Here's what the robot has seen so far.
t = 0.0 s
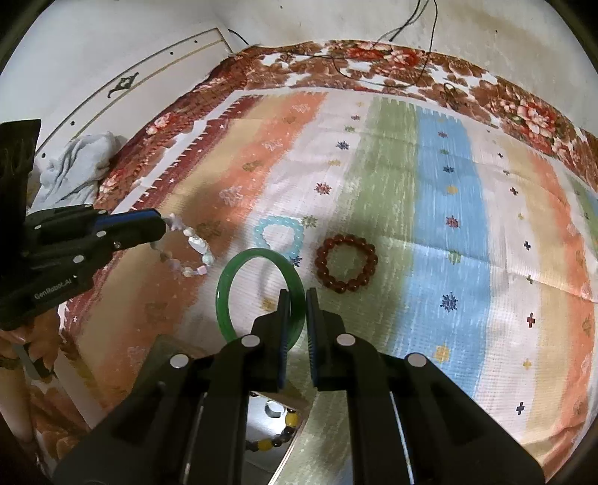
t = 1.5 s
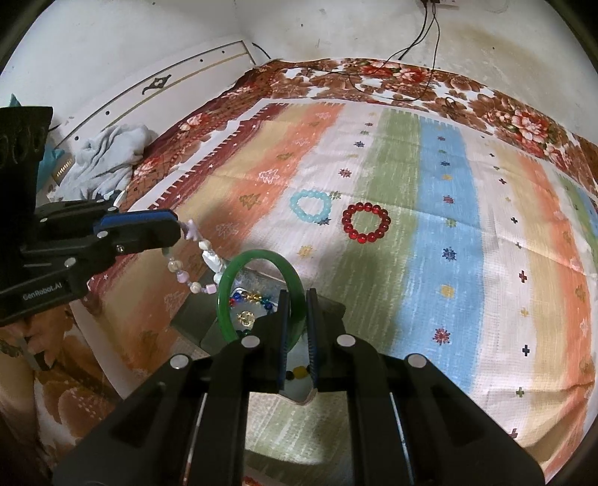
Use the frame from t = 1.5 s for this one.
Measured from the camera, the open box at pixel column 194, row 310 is 190 mm away.
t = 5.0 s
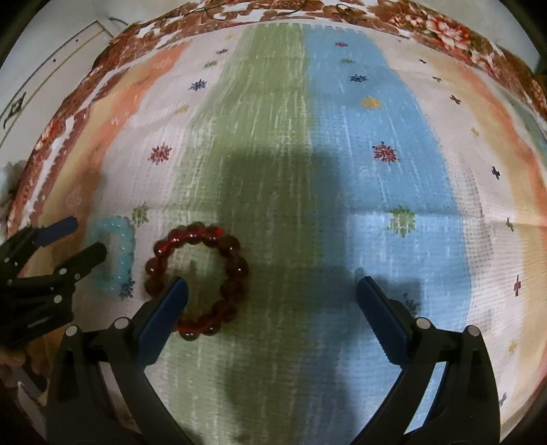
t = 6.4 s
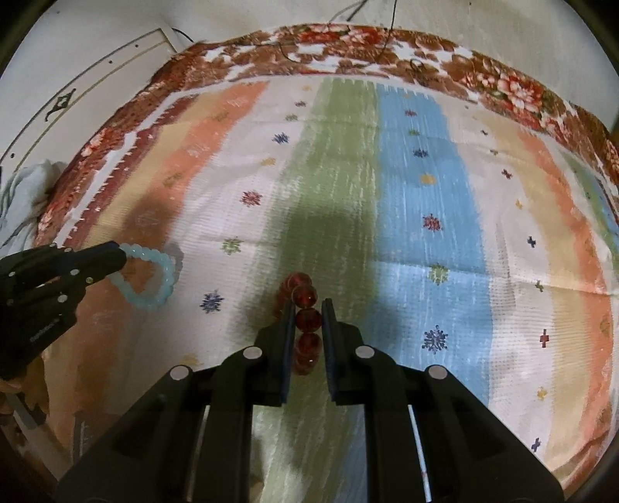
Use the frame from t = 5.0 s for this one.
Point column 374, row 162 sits 137 mm from the camera.
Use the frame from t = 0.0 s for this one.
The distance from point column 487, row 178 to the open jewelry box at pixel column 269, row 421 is 475 mm.
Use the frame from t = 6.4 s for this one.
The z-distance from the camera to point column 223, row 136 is 316 mm.
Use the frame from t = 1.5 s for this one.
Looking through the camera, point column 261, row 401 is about 190 mm away.
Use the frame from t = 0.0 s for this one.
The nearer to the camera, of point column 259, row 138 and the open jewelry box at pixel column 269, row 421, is the open jewelry box at pixel column 269, row 421.
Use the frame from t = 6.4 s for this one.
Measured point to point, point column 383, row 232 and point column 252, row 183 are 153 mm apart.
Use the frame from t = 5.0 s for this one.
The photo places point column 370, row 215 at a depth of 122 mm.
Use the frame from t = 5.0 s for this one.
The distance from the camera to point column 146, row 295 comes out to 118 mm.
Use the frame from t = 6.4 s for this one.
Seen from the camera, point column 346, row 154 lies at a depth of 273 mm.
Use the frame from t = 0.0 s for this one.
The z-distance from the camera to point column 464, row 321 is 193 mm.
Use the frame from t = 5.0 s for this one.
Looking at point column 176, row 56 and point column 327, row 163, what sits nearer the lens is point column 327, row 163.
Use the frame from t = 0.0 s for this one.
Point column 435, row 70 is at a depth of 509 mm.
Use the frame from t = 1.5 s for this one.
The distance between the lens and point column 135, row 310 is 263 mm.
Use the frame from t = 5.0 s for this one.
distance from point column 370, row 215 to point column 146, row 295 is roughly 157 mm
